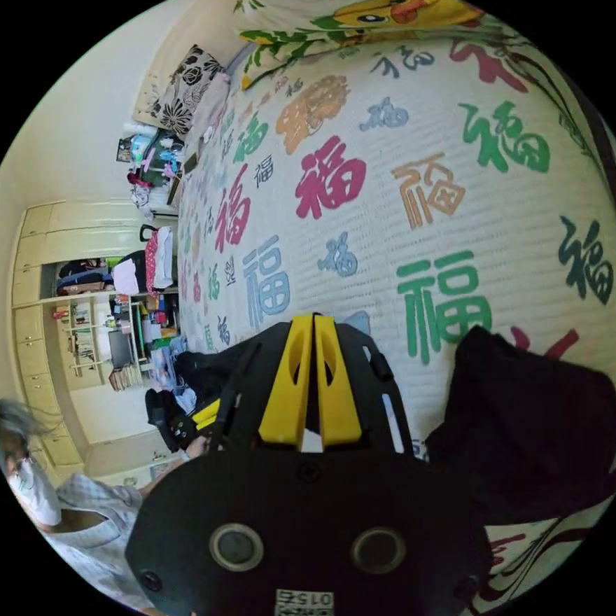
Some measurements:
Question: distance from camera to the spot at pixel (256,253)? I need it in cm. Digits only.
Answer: 35.4

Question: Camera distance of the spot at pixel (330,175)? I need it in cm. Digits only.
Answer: 23.2

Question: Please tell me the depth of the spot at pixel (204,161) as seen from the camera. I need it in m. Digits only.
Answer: 0.688

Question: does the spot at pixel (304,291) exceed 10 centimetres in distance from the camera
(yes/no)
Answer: Yes

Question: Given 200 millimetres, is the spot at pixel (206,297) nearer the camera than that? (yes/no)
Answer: No

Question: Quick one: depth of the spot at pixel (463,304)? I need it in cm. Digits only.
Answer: 14.4

